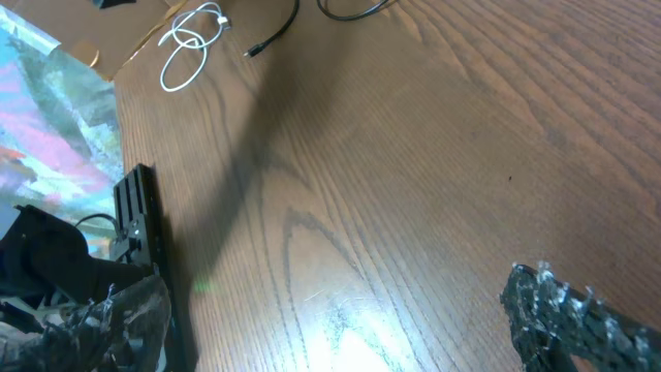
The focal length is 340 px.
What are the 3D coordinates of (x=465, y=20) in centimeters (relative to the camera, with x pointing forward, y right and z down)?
(33.2, 13.8, -16.4)

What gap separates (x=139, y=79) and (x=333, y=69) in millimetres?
457

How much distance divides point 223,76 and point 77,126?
504 mm

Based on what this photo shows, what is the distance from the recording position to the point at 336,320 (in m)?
0.281

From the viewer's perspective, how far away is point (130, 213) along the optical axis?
449mm

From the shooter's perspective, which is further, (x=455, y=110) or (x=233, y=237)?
(x=233, y=237)

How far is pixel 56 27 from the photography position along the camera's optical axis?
62.9cm

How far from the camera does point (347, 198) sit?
32.0cm

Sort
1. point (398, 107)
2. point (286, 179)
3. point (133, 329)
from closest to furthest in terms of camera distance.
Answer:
point (133, 329), point (398, 107), point (286, 179)

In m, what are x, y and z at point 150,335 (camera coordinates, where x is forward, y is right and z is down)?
(0.086, -0.046, 0.039)

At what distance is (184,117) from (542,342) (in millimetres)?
534

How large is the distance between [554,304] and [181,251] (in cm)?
40.7

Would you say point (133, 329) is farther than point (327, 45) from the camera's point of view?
No

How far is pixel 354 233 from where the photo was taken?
0.303 m

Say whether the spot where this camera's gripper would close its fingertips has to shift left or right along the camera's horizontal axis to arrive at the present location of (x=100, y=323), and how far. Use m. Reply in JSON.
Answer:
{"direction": "left", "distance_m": 0.047}

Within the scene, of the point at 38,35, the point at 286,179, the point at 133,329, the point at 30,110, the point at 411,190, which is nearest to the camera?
the point at 133,329

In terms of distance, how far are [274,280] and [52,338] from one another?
0.270 m

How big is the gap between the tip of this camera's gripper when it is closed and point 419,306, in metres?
0.183

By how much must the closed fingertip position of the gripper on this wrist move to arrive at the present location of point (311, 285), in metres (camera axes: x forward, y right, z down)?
(0.210, -0.014, 0.057)

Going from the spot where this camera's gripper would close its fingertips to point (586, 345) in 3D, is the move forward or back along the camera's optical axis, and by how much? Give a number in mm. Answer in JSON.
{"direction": "back", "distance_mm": 29}

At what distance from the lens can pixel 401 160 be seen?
1.010 feet

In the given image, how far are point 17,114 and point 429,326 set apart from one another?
0.901m

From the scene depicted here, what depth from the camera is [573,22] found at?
0.278m

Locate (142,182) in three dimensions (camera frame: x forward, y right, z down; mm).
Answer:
(468, -260, -2)

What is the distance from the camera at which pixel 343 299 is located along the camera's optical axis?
28.5 cm

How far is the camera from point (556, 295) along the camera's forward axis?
75 mm
